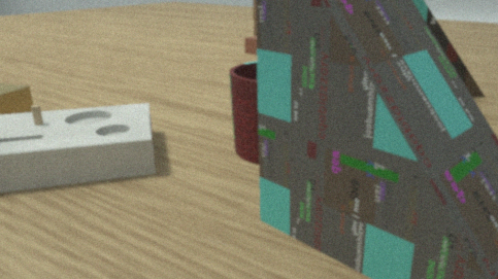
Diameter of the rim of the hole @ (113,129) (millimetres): 17
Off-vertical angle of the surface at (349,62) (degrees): 0
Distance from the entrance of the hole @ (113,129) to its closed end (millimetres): 4
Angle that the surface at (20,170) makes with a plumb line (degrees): 0
